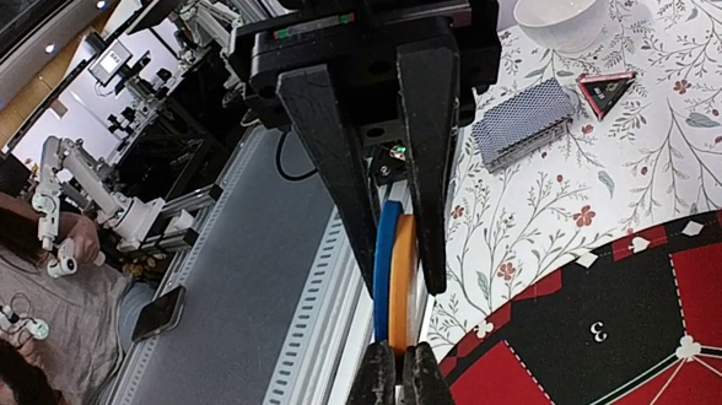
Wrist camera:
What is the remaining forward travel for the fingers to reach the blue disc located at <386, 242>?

approx. 2.3 cm

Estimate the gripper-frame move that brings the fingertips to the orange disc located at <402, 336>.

0.0 cm right, 0.9 cm up, 0.0 cm forward

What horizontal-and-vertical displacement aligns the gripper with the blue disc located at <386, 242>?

0.4 cm left, 1.9 cm up

